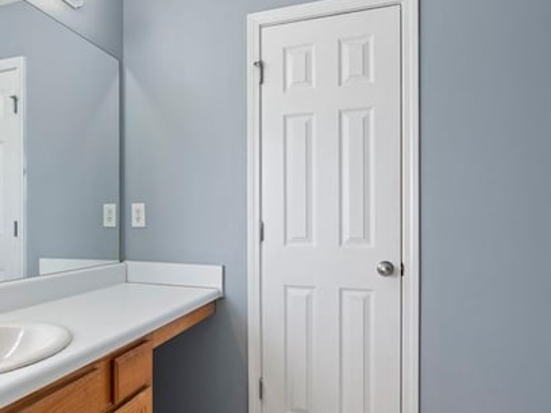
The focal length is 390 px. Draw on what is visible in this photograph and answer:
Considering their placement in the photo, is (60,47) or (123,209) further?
(123,209)

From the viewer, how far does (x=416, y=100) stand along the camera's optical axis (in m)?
1.64

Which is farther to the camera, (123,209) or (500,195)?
(123,209)

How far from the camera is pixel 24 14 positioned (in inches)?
57.3

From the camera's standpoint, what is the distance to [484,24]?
5.25 ft

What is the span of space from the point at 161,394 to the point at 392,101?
1790 millimetres

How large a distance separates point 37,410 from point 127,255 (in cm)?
122

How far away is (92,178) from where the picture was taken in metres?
1.81

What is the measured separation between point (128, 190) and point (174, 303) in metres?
0.78

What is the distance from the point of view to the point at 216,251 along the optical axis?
1.85 meters

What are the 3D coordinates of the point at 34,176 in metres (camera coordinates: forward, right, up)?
(1.49, -0.99, 0.12)

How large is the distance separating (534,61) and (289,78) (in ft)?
3.01

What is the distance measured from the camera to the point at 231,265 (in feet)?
6.00

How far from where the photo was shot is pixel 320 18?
1749mm

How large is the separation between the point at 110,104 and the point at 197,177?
1.99 feet

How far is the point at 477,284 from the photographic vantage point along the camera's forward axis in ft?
5.18

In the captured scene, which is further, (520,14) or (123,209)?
(123,209)

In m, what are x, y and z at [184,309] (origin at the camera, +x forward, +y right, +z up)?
(1.46, -0.36, -0.40)

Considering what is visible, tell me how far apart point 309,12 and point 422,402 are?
1.72 m

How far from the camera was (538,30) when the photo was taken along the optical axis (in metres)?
1.56

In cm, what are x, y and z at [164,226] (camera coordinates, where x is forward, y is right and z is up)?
(193, -58, -10)
